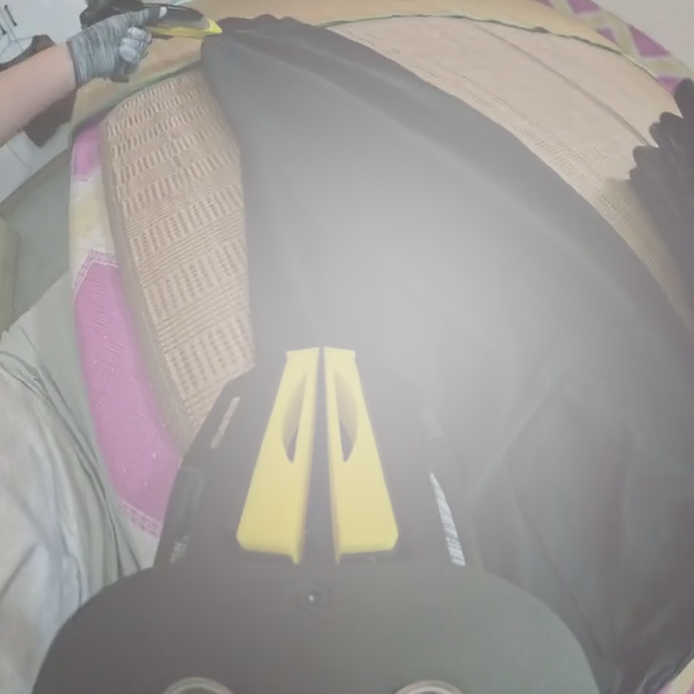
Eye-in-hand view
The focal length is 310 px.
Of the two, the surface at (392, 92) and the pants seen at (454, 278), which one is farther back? The surface at (392, 92)
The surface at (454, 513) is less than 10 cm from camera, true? Yes
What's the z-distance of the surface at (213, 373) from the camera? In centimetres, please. 18.2 cm
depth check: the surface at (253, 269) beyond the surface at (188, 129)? No
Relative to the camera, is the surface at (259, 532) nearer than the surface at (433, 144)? Yes
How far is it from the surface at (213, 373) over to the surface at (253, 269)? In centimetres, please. 7.4 cm
